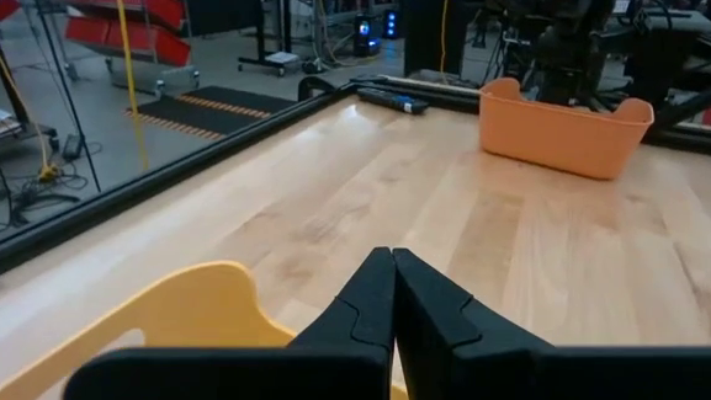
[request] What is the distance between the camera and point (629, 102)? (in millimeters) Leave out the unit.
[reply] 535
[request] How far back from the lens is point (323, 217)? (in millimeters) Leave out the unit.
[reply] 395
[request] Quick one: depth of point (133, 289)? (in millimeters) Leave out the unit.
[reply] 299
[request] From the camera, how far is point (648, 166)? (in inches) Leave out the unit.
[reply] 21.2
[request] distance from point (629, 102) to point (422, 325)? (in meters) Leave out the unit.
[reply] 0.608
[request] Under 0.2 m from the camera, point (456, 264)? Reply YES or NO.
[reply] NO
